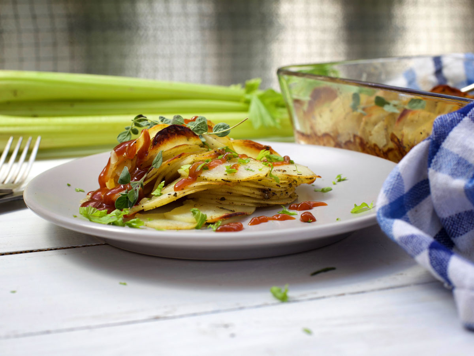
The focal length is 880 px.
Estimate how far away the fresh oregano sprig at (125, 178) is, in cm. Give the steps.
Edges: (160, 150), (121, 209)
True size: about 4.8 cm
Size in pixels = sqrt((160 - 121)^2 + (209 - 150)^2) = 71 px
Depth = focal length * true size / size in pixels = 880 * 4.8 / 71 = 59.5 cm
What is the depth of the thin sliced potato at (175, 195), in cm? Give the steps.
Edges: (129, 213), (222, 181)
True size: about 6.2 cm
Size in pixels = sqrt((222 - 129)^2 + (213 - 181)^2) = 98 px
Depth = focal length * true size / size in pixels = 880 * 6.2 / 98 = 55.7 cm
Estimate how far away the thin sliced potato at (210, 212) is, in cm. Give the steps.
Edges: (164, 213), (255, 207)
True size: about 5.7 cm
Size in pixels = sqrt((255 - 164)^2 + (213 - 207)^2) = 91 px
Depth = focal length * true size / size in pixels = 880 * 5.7 / 91 = 55.1 cm
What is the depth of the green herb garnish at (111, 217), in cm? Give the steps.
Edges: (79, 212), (140, 220)
True size: about 3.8 cm
Size in pixels = sqrt((140 - 79)^2 + (220 - 212)^2) = 62 px
Depth = focal length * true size / size in pixels = 880 * 3.8 / 62 = 53.9 cm
